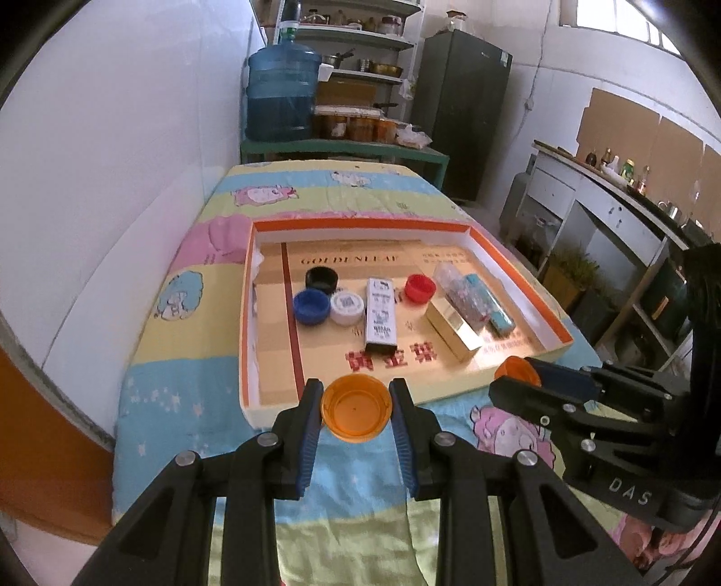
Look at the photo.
[request] depth of the surface at [482, 436]
Report lengths in cm. A rough figure will do. Spell it out.
[reply] Eighteen centimetres.
[request] Need the farther of the surface at [184, 437] and the surface at [591, 372] from the camera.
[reply] The surface at [184, 437].
[request] How far away does the surface at [278, 87] sit from the point where this was shot in cm? A rough figure will do. Spell it out.
[reply] Sixty-nine centimetres.
[request] Could you check which is nearer to the camera, the surface at [549, 414] or the surface at [542, 488]?
[reply] The surface at [542, 488].
[request] What distance is the surface at [281, 437] from the camera at in cm? A rough figure will do. Spell it out.
[reply] Eight centimetres.
[request] Tell me the distance between the surface at [278, 87] and the surface at [184, 437]. Report lengths in cm. A rough figure will do. Spell it out.
[reply] One hundred four centimetres.
[request] Between the surface at [281, 437] and the surface at [542, 488], how far is it in cm? A rough figure will do. Spell it out.
[reply] Eight centimetres.
[request] How far is the surface at [591, 372] located from the surface at [482, 436] in cm? A rough figure will do. Spell it out.
[reply] Nine centimetres.
